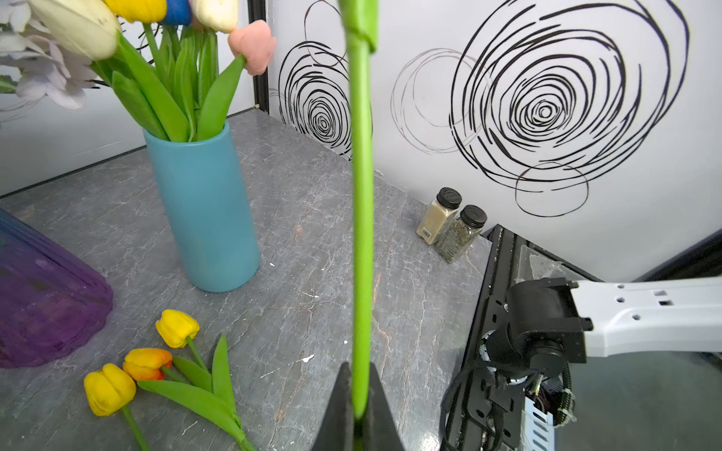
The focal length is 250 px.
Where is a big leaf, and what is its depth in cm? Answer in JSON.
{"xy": [196, 374], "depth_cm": 28.9}
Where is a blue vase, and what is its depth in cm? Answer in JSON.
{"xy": [199, 179], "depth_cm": 24.1}
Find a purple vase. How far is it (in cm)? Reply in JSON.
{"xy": [58, 295], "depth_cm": 25.4}
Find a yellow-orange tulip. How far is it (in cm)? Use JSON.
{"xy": [144, 362], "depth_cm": 27.0}
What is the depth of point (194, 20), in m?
0.211
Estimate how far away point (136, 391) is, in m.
0.271
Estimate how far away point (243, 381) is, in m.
0.305
